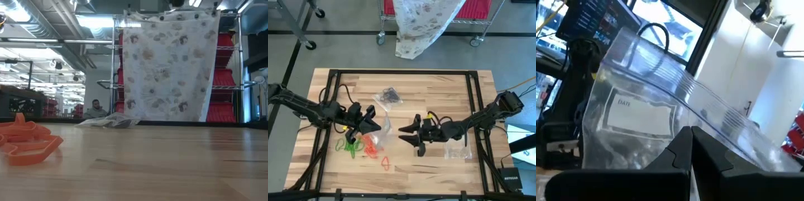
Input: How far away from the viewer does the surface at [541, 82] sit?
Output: 3.03 metres.
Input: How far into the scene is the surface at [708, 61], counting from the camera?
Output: 3.15 metres.
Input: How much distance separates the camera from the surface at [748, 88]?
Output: 3.39 metres.
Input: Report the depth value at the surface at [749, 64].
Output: 3.30 metres.
